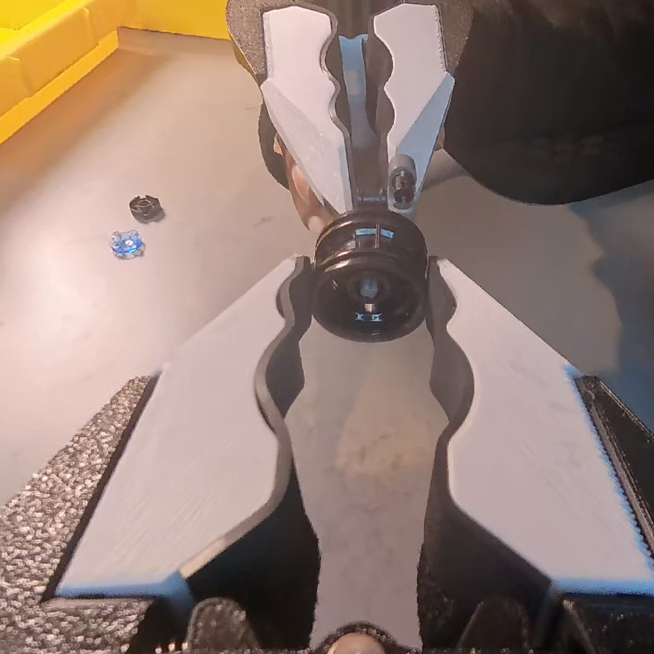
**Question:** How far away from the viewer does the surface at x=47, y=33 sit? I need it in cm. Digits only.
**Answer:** 33.8

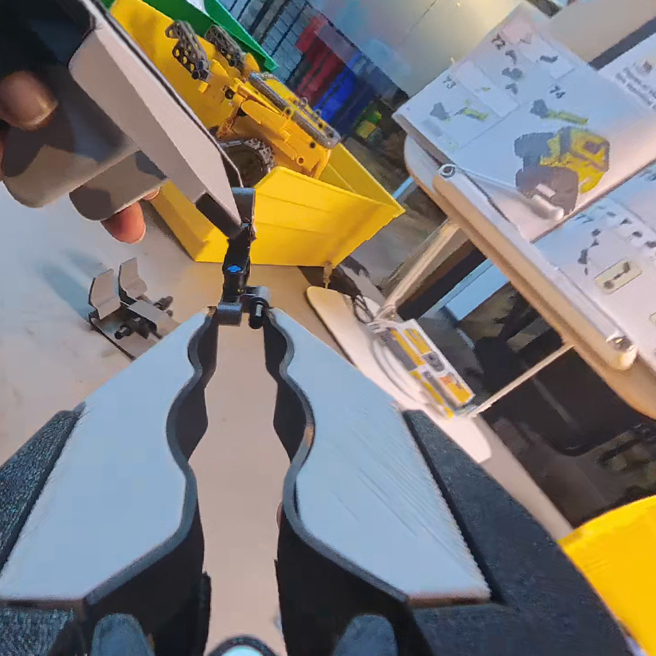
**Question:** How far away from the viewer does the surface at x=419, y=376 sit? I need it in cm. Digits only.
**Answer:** 52.0

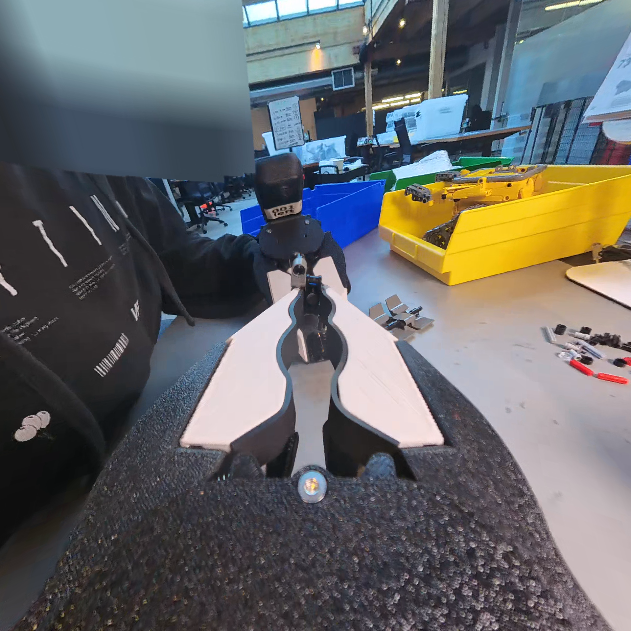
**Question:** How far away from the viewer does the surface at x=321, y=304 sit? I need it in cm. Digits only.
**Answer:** 13.4

